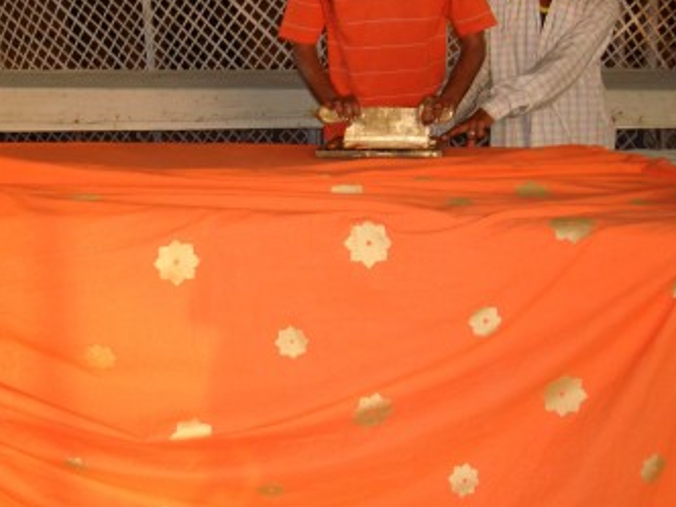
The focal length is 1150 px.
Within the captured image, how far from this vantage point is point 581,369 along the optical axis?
2.15 metres

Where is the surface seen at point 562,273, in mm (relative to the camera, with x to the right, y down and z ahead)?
(415, 37, 2145)

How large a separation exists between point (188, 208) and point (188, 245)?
76 mm

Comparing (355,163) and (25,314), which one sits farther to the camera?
(355,163)

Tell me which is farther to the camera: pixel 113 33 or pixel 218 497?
pixel 113 33

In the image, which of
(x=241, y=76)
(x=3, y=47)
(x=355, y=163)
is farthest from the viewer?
(x=3, y=47)

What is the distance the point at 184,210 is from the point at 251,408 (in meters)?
0.39

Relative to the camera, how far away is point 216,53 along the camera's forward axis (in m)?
8.53

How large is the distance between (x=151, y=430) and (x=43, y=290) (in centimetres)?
34

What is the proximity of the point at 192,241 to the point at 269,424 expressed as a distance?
0.37 m

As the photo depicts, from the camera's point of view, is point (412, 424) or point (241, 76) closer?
point (412, 424)

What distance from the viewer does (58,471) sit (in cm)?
224

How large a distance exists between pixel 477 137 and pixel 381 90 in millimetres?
426

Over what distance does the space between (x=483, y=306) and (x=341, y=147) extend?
2.82ft

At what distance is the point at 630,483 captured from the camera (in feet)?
7.11

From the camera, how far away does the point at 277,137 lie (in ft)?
27.2

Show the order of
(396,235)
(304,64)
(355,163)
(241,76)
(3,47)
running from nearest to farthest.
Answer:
(396,235), (355,163), (304,64), (241,76), (3,47)

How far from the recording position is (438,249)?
2156 millimetres

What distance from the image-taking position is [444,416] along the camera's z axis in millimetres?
2174

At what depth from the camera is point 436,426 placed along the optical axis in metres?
2.18

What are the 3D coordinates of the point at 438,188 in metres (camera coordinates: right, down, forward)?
(0.21, -0.14, 2.40)

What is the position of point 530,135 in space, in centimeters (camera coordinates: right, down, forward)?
(59, -36, 352)

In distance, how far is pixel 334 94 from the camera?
350 cm
